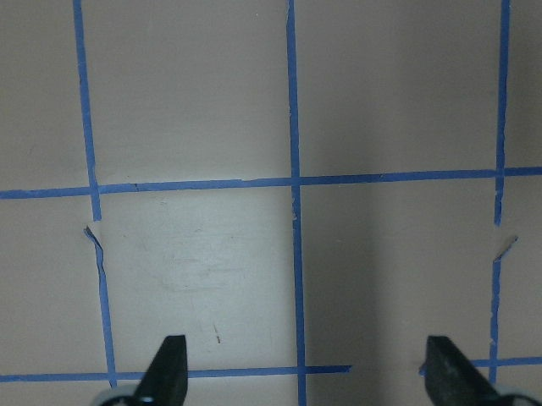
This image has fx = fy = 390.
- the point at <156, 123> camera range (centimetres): 46.1
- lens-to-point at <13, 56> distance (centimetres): 45.2
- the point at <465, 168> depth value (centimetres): 46.4
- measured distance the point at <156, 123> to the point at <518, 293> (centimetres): 48.6
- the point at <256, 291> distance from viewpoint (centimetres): 48.7
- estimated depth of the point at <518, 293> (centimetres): 48.3
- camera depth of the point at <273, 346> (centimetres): 49.6
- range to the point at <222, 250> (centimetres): 48.1
